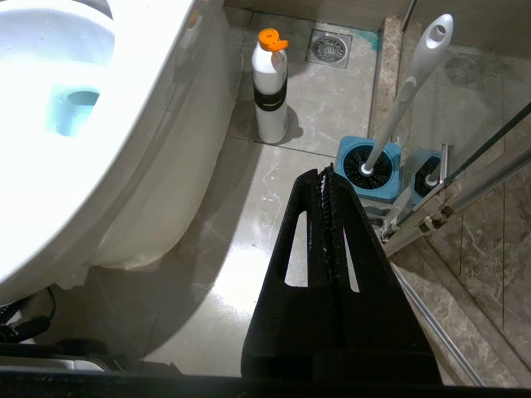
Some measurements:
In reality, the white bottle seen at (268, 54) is 5 cm wide.
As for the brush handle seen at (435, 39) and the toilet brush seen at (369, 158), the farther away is the toilet brush.
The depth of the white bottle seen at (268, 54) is 53 cm.
